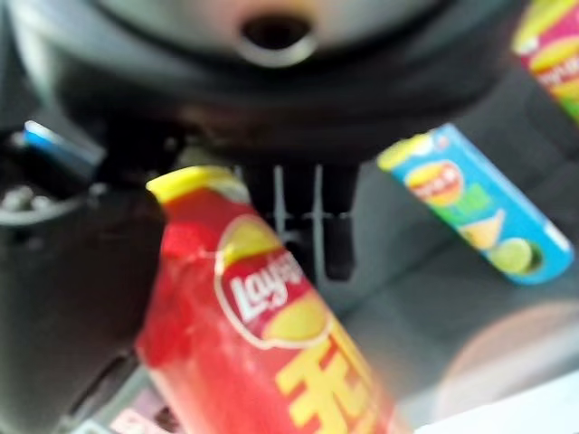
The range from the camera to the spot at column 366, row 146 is 6.7 cm.
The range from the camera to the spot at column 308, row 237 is 11.6 cm.
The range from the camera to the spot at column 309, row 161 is 7.7 cm.
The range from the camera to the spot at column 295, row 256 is 11.4 cm.
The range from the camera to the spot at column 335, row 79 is 4.7 cm.
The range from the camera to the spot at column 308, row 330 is 7.8 cm.
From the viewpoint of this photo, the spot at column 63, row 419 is 6.0 cm away.
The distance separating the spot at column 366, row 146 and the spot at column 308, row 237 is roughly 5.6 cm.
